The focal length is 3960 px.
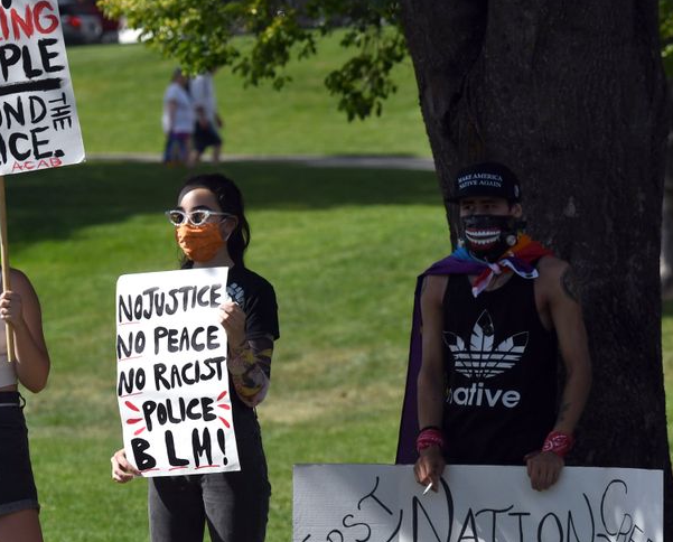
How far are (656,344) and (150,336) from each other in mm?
1976

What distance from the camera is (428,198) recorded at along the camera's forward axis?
175ft

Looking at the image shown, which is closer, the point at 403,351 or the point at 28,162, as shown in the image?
the point at 28,162

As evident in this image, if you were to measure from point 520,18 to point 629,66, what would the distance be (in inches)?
17.2

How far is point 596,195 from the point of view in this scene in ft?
45.5

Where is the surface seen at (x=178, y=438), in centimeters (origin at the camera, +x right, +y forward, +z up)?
(-52, 1310, -55)

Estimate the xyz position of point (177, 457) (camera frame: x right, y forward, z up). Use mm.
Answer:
(-526, 13088, -617)

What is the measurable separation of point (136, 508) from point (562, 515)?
14.0 m

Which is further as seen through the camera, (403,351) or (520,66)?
(403,351)

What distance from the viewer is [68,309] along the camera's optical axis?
1641 inches

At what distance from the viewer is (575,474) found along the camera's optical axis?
13015 mm

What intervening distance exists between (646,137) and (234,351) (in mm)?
1935

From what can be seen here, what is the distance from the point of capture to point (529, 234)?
14031 mm

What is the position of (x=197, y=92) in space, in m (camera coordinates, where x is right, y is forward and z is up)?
(-2.04, 58.08, 2.62)

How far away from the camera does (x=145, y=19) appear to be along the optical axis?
94.1ft

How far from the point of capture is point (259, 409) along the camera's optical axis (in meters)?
34.9

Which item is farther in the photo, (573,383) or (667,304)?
(667,304)

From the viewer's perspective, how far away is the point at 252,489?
13.2 m

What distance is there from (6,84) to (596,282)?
2.20m

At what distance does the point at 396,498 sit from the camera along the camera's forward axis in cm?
1344

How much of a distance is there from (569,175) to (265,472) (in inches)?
62.5
